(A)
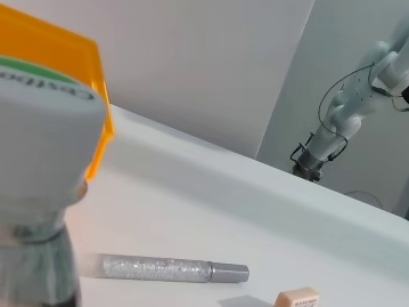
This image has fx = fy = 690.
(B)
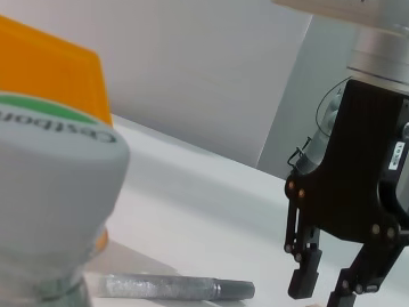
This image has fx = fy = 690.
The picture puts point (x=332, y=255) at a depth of 61.7 cm.
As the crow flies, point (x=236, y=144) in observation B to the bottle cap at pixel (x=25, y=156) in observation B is 74.9 cm.
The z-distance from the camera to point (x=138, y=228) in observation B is 53.5 cm.
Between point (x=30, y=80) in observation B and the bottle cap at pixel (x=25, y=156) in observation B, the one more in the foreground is the bottle cap at pixel (x=25, y=156) in observation B.
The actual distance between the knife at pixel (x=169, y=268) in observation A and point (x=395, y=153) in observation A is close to 182.3 cm.
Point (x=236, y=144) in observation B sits 85.4 cm from the camera.
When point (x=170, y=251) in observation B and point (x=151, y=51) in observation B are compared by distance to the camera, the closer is point (x=170, y=251) in observation B.
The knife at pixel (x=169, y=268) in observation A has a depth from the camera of 45.9 cm.
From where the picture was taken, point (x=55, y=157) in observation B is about 11.0 cm away.
